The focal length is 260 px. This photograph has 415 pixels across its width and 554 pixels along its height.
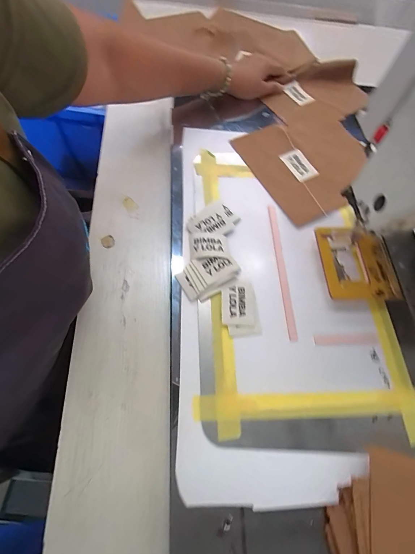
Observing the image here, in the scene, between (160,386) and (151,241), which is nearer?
(160,386)

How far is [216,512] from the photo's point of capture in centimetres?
24.6

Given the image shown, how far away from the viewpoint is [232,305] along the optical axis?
32.4cm

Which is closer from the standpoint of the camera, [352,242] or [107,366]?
[107,366]

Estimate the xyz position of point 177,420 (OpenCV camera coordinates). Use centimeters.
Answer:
(-3.1, 14.9, 27.2)

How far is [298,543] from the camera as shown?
9.59 inches

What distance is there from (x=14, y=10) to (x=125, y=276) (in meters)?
0.254

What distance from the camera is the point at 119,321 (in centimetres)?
32.5

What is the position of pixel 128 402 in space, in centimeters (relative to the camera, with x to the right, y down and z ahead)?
(-8.7, 13.8, 29.0)

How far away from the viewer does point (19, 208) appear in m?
0.203

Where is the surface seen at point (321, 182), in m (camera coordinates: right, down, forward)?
(0.189, -0.156, 0.435)

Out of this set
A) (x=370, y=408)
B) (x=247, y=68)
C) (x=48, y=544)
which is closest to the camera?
(x=48, y=544)

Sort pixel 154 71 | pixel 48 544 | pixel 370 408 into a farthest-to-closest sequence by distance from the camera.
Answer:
pixel 154 71
pixel 370 408
pixel 48 544

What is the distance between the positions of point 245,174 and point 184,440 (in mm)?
370

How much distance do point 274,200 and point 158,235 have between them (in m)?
0.184

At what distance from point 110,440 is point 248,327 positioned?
0.624 ft

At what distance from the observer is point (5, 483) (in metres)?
0.661

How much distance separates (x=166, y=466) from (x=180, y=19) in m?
0.907

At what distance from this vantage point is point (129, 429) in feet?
0.919

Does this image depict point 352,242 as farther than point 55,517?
Yes

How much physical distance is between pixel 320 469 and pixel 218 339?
16.4cm

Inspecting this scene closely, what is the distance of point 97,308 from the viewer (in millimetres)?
329

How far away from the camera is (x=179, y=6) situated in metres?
0.678
